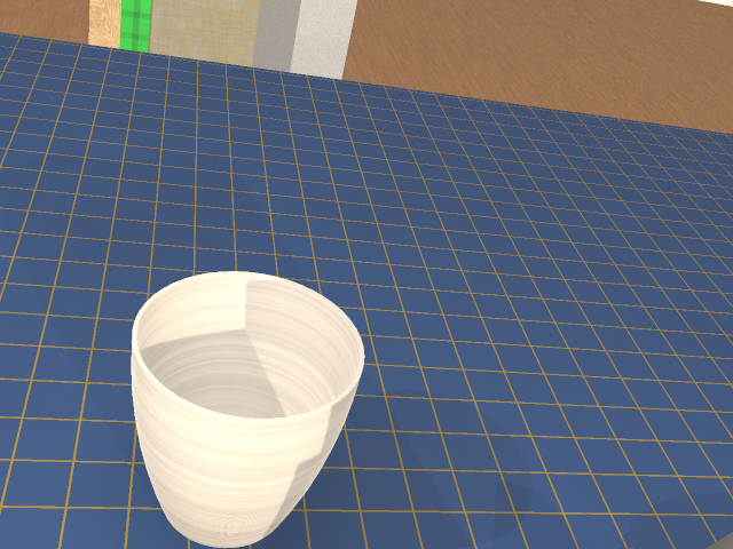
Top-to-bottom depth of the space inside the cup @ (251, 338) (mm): 75 mm
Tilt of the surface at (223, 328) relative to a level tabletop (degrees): 83°
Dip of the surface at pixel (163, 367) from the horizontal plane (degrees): 81°
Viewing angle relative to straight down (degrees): 57°
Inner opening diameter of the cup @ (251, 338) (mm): 76 mm
